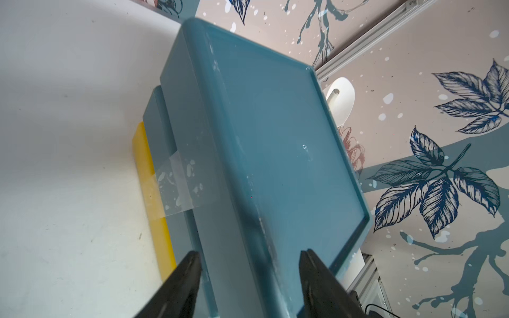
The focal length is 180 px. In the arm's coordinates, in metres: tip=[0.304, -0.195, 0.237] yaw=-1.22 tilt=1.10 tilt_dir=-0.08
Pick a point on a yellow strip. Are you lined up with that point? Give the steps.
Yellow strip: pixel (165, 255)
Spot straight below the gripper: (234, 256)
Error right in the image: about 0.008 m, after correcting for the viewing angle (in raw pixels, the point is left of the landing spot)
Error up in the image: about -0.001 m
Image right, in the arm's axes = (cos(yaw), sin(yaw)) = (cos(-1.22), sin(-1.22)) = (0.344, -0.939)
Image up, in the arm's axes = (-sin(yaw), cos(yaw)) = (0.939, 0.344)
Move = error right * image right + error up * image up = 0.008 * (0.344, -0.939) + (-0.001) * (0.939, 0.344) = (0.002, -0.008) m
Goal = tip + move = (0.304, -0.195) + (0.002, -0.008) = (0.306, -0.203) m
Length of the move = sqrt(0.002^2 + (-0.008)^2) = 0.008 m
Lined up (within 0.02 m)? 0.008 < 0.02, so yes
